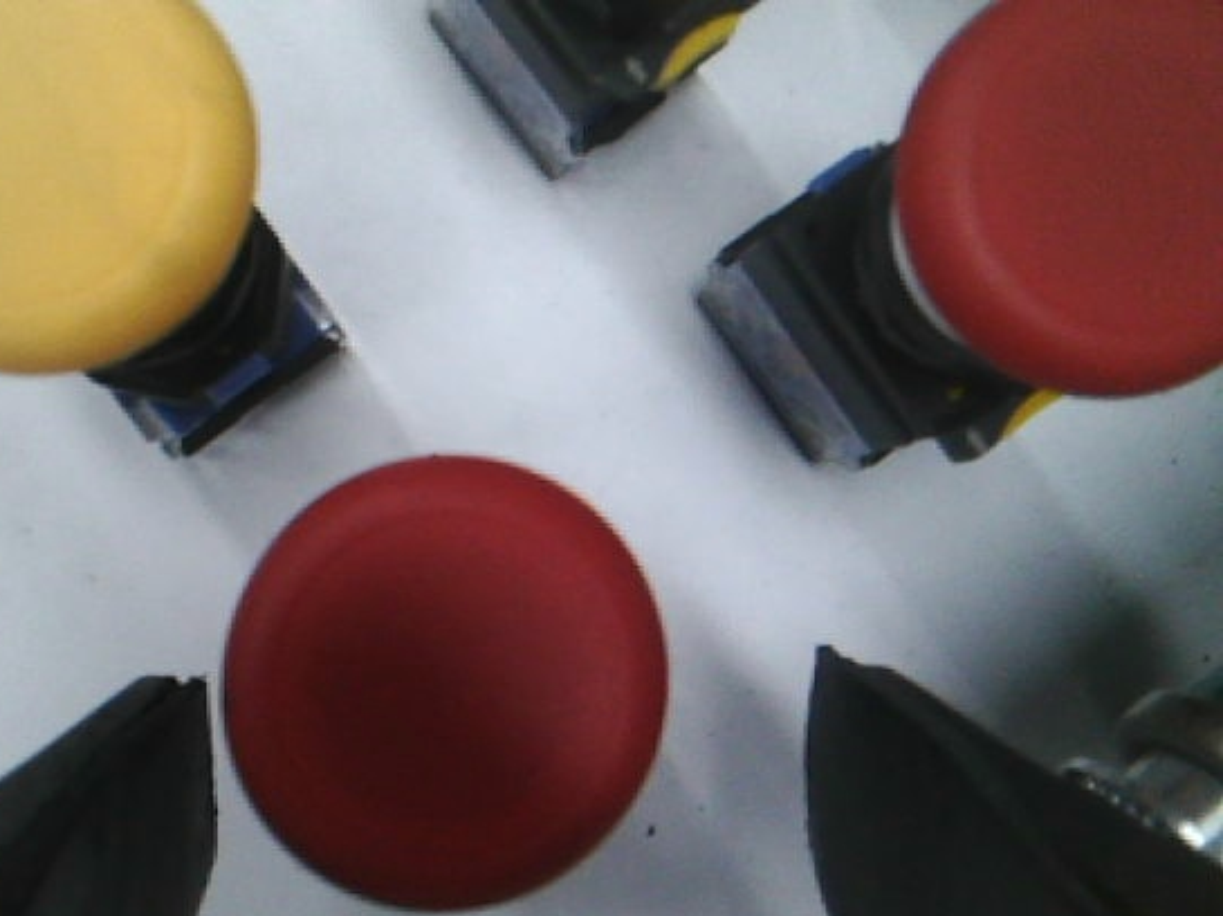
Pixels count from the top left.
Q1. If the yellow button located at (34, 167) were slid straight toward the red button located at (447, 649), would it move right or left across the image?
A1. Right

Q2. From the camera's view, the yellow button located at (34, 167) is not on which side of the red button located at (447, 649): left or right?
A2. Right

